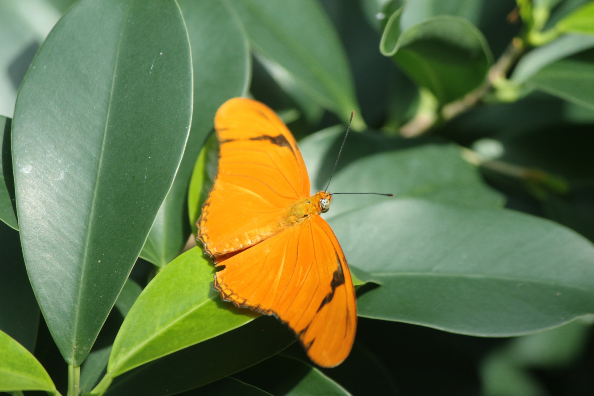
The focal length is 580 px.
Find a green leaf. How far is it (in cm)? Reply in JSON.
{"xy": [393, 172], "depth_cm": 20.0}
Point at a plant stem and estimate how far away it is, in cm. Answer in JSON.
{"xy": [473, 95], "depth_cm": 21.4}
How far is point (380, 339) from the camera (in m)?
0.230
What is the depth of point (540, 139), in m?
0.232
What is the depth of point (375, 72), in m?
0.255
